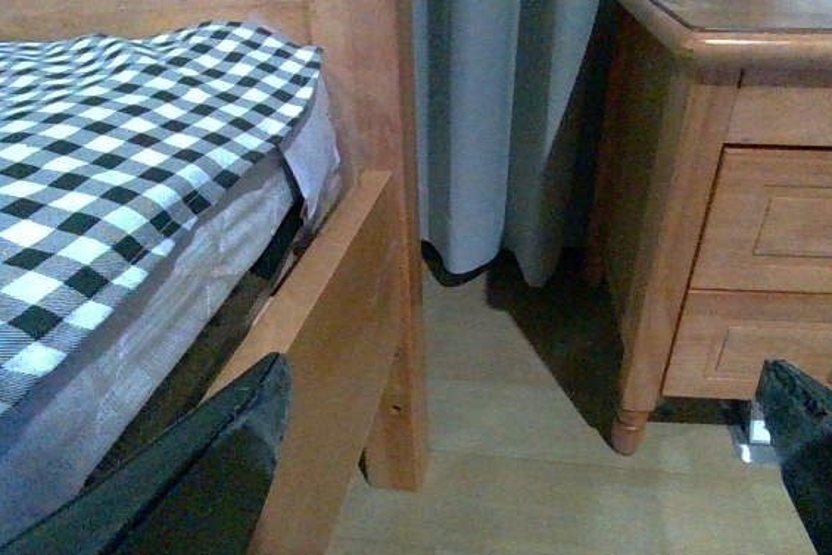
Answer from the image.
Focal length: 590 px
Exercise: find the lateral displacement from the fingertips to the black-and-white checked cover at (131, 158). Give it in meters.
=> 0.14 meters left
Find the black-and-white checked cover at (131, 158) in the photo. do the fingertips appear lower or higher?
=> Lower
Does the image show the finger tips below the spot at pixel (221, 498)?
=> No
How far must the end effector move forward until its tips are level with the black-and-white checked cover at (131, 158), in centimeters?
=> Around 14 centimeters
